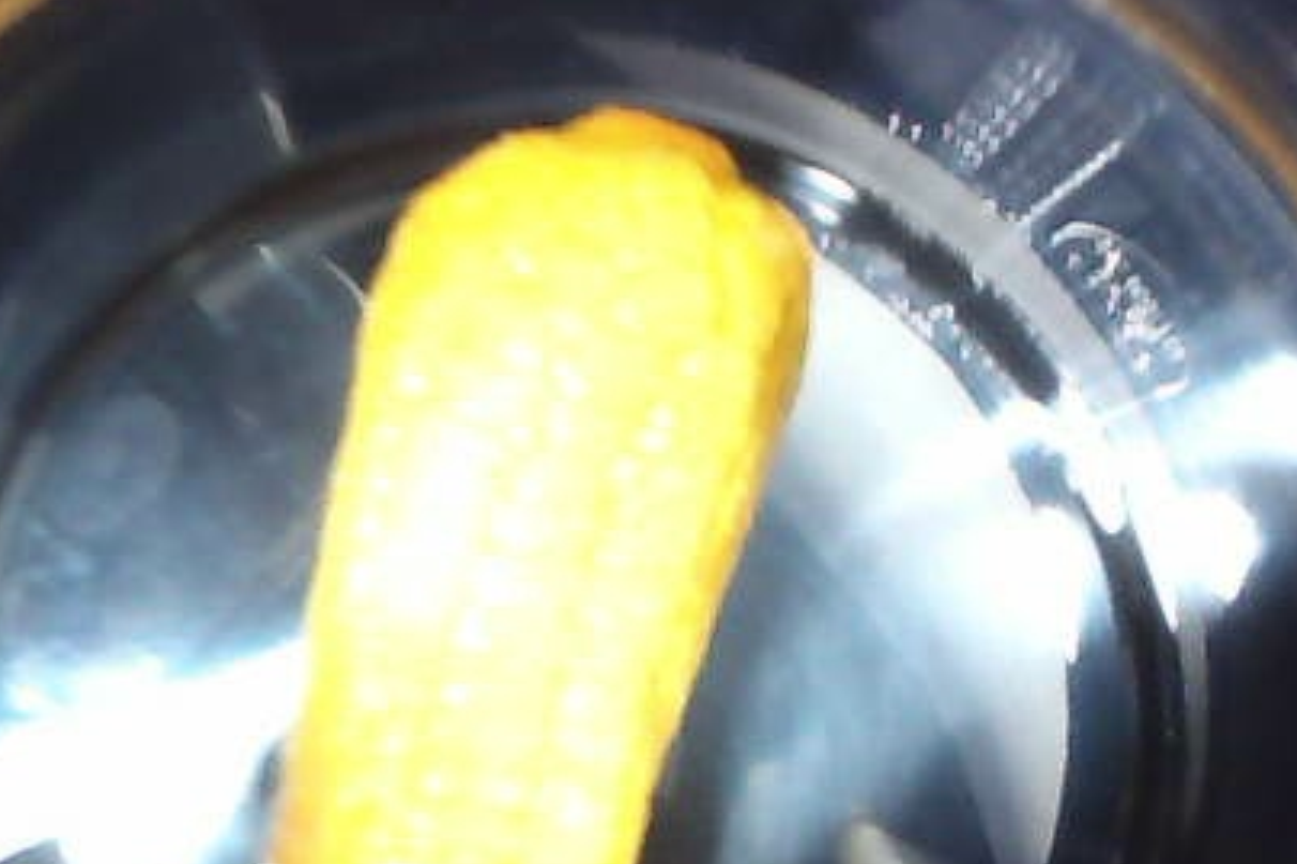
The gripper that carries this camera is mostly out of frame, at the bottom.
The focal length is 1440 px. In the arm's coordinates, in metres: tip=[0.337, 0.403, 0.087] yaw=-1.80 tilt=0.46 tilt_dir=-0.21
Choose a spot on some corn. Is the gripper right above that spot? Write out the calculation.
Corn: pixel (521, 682)
Where the gripper would land: (464, 856)
Gap right in the image: about 0.004 m
Gap up in the image: about 0.016 m
Image right, in the arm's axes = (cos(yaw), sin(yaw)) = (cos(-1.80), sin(-1.80)) = (-0.227, -0.974)
Image up, in the arm's axes = (-sin(yaw), cos(yaw)) = (0.974, -0.227)
Move = gap right * image right + gap up * image up = 0.004 * (-0.227, -0.974) + 0.016 * (0.974, -0.227) = (0.015, -0.008) m
Goal = tip + move = (0.337, 0.403) + (0.015, -0.008) = (0.352, 0.395) m
Distance to move = sqrt(0.015^2 + (-0.008)^2) = 0.017 m
Lined up (within 0.02 m)? 0.017 < 0.02, so yes
